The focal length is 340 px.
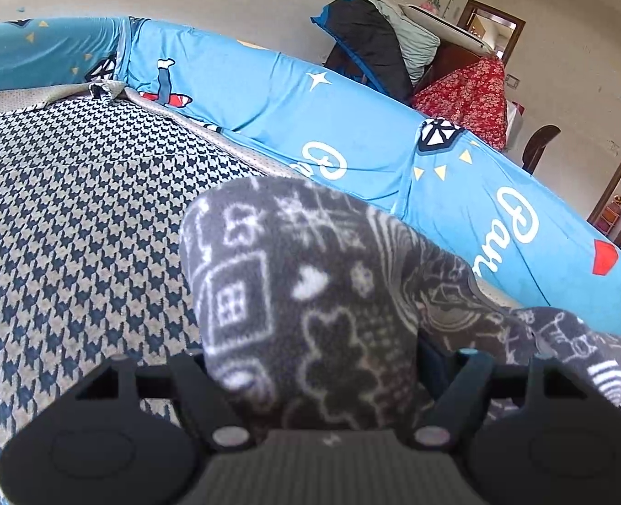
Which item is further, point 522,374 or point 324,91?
point 324,91

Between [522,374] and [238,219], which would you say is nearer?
[522,374]

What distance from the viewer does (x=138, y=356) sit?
21.7cm

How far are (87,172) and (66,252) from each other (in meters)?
0.15

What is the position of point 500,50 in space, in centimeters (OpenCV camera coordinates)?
(227.2, -249.1, 314.0)

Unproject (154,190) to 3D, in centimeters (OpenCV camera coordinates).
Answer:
(-19.0, -7.5, 37.9)

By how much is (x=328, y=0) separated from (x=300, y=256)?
72.34 inches

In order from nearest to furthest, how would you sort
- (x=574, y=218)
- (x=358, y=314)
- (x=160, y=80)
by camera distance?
(x=358, y=314)
(x=574, y=218)
(x=160, y=80)

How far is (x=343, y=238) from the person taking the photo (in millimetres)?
115

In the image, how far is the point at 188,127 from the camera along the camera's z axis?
1.727ft

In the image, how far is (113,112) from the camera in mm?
500

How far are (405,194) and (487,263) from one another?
15.6 cm

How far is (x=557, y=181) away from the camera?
9.868 ft

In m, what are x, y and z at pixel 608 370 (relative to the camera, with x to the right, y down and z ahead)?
(0.181, 0.072, 0.139)

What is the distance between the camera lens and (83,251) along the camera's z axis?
0.27 m

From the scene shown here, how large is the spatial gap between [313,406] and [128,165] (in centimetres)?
41.6

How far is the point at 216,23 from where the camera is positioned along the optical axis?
111.4 cm

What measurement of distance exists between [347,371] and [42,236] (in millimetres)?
322

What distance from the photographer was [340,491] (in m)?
0.04

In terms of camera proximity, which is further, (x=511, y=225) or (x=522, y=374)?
(x=511, y=225)

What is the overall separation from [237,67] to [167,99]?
0.556 feet

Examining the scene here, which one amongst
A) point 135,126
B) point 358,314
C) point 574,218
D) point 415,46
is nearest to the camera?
point 358,314

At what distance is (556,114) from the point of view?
9.208 ft
